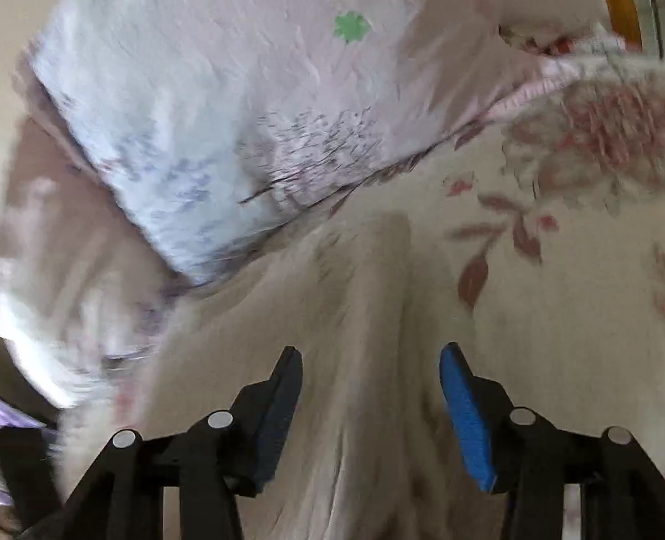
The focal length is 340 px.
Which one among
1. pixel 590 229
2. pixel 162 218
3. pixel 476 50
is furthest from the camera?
pixel 162 218

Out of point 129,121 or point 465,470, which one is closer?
point 465,470

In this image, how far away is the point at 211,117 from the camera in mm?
241

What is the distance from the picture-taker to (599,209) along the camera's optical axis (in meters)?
0.15

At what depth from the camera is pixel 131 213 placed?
33.4 cm

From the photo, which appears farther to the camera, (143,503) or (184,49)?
(184,49)

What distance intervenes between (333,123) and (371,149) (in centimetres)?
3.9

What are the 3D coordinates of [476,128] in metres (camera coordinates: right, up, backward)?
(0.121, 0.122, -0.256)

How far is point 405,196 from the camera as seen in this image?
0.867 ft

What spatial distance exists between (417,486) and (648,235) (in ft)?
0.59

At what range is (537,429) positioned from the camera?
6.5cm

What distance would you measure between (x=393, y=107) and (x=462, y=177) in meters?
0.07

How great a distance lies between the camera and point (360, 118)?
240 mm

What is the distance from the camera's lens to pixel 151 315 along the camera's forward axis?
37.3 centimetres

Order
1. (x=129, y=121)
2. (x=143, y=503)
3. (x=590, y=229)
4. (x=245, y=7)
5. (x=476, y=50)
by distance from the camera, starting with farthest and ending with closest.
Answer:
(x=129, y=121), (x=476, y=50), (x=245, y=7), (x=590, y=229), (x=143, y=503)

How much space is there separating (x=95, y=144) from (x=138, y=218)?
98mm

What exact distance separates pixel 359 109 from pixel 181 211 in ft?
0.63

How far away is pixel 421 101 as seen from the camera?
230 millimetres

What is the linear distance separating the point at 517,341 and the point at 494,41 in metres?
0.27

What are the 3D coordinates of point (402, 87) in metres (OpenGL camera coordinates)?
(0.048, 0.134, -0.222)

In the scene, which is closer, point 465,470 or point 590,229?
point 465,470

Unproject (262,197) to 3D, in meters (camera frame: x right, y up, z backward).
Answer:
(-0.064, 0.064, -0.299)

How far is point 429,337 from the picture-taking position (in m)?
0.19
